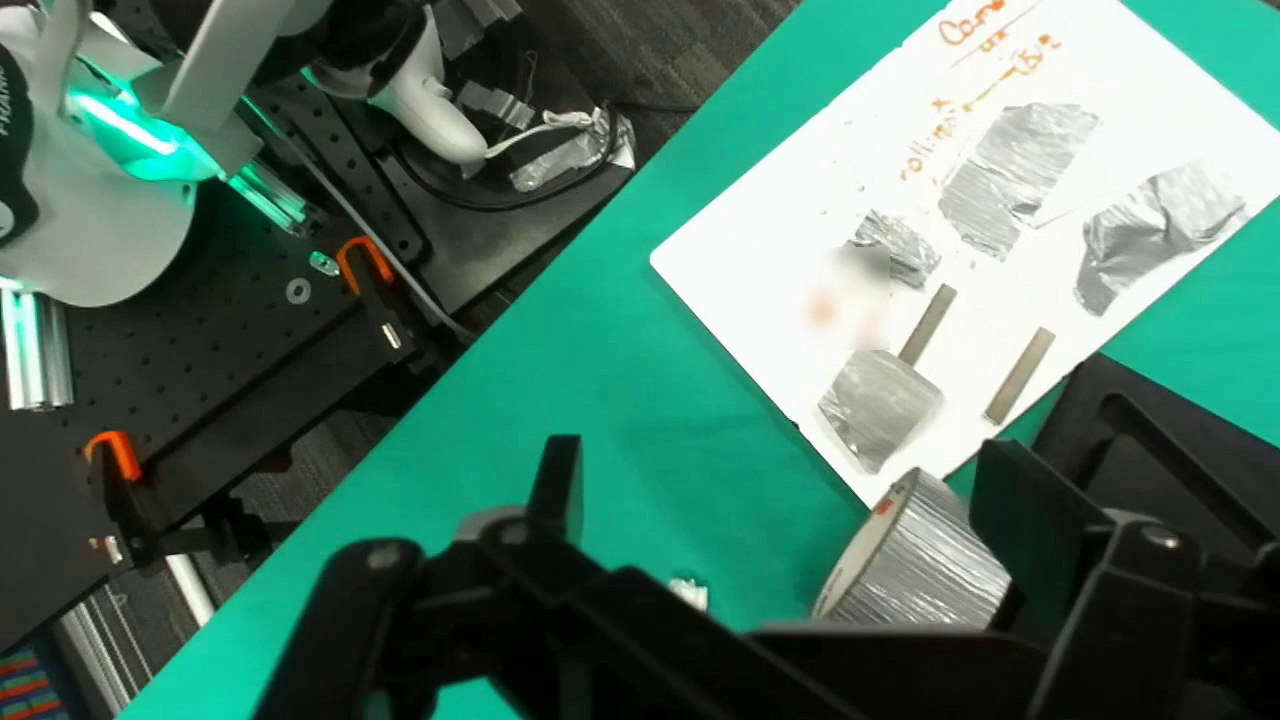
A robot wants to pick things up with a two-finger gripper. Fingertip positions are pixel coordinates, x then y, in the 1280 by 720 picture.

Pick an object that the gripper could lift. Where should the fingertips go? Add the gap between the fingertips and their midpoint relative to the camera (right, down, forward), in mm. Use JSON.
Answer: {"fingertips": [[825, 354], [926, 447]], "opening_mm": 72, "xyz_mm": [125, 19, 398]}

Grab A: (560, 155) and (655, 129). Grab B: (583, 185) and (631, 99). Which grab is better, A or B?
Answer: B

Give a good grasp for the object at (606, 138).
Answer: [[533, 116], [623, 178]]

